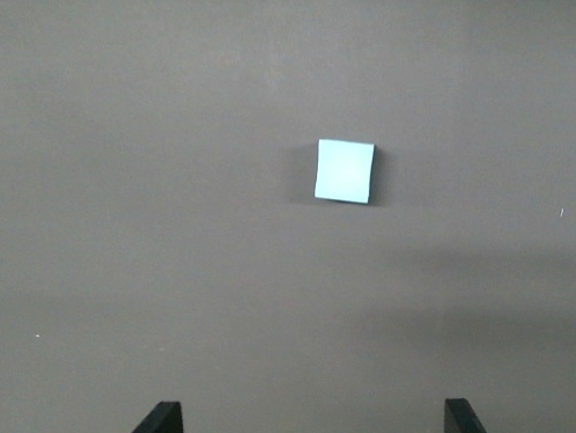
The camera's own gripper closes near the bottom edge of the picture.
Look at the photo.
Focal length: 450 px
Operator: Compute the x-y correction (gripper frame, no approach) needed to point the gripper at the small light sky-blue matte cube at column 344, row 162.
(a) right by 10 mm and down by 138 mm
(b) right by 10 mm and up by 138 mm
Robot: b
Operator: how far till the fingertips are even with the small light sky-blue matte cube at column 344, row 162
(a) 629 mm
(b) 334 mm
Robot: b
